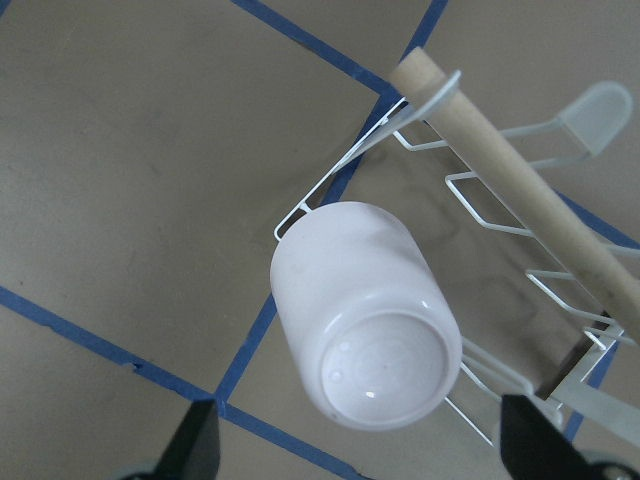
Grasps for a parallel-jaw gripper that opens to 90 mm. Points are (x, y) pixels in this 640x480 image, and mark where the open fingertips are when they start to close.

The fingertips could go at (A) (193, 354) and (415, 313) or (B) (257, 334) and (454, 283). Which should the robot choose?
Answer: B

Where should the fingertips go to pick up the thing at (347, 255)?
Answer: [[256, 320], [459, 293]]

